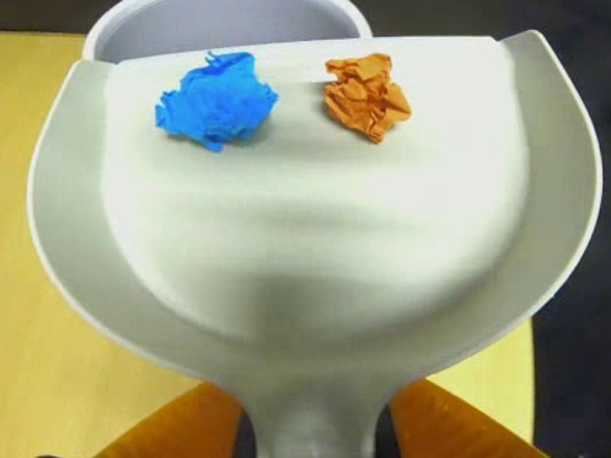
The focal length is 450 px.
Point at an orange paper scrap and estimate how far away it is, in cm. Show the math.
Location: (365, 102)
Opposite edges: (329, 111), (395, 85)
Size in the image = sqrt((395 - 329)^2 + (111 - 85)^2) = 71 px
Real size ≈ 2.8 cm
Distance = focal length * real size / size in the image = 450 * 2.8 / 71 = 17.7 cm
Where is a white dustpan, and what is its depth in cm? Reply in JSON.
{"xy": [308, 261], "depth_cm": 15.1}
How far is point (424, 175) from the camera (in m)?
0.161
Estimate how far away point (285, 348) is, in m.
0.135
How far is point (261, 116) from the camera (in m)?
0.170
